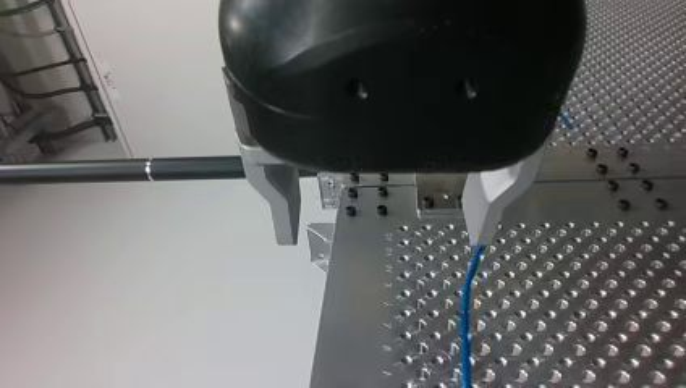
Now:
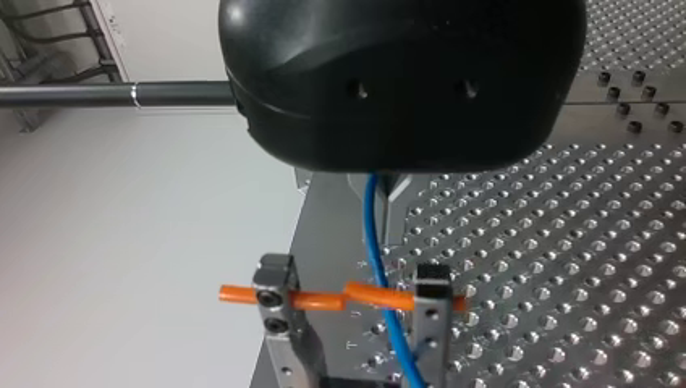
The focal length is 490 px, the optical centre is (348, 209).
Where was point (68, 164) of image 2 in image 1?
[62, 217]
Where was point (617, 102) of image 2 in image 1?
[605, 179]
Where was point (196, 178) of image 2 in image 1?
[191, 229]
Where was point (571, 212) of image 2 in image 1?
[573, 292]
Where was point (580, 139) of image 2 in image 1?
[574, 218]
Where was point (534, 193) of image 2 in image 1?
[538, 272]
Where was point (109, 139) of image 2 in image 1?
[102, 192]
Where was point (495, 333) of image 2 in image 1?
out of view
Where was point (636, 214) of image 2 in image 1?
[632, 293]
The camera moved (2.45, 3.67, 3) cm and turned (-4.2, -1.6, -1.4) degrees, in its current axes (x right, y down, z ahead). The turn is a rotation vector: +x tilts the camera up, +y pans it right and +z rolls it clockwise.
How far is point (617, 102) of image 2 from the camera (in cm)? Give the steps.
Same point in image 1: (605, 179)
Lens distortion: small
Corrected for the turn = (605, 179) rotated by (4.2, 1.6, 1.4) degrees = (626, 149)
Disparity in y = 149 - 102 = 47 px
Pixels from centre = 149 - 209 = -60 px
Depth = (focal length * move down - pixels from centre * move ahead) / disparity = (490 * 3.67 - (-60) * 3) / 47 = (1798.3 - (-180)) / 47 = 1978.3 / 47 = 42.1 cm
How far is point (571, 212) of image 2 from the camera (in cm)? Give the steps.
Same point in image 1: (573, 292)
Lens distortion: small
Corrected for the turn = (573, 292) rotated by (4.2, 1.6, 1.4) degrees = (586, 262)
Disparity in y = 262 - 212 = 50 px
Pixels from centre = 262 - 209 = 53 px
Depth = (focal length * move down - pixels from centre * move ahead) / disparity = (490 * 3.67 - 53 * 3) / 50 = (1798.3 - 159) / 50 = 1639.3 / 50 = 32.8 cm
